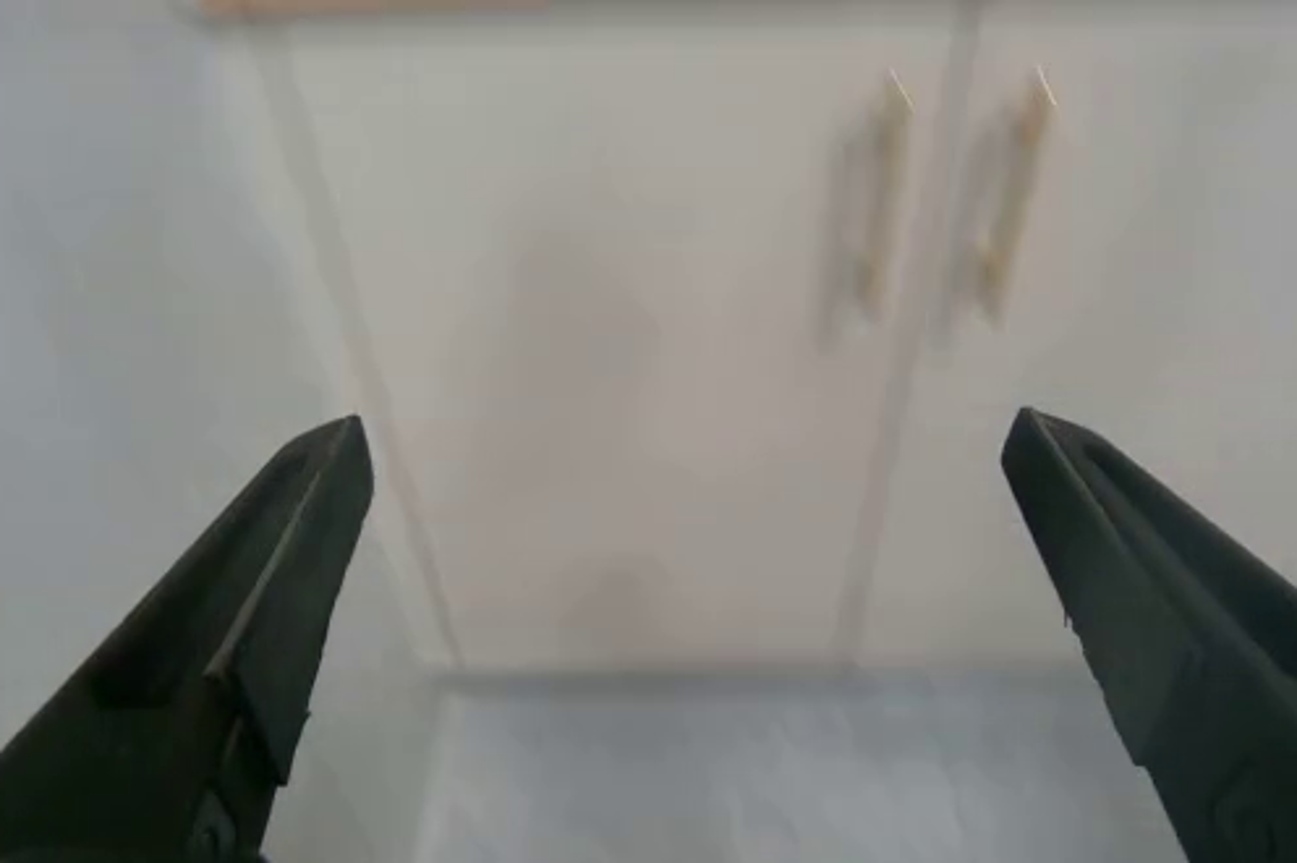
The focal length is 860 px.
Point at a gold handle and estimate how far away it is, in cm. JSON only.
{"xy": [1036, 113], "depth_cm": 51.1}
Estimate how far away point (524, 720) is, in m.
0.97
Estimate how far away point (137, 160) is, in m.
0.43
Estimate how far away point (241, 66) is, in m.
0.49
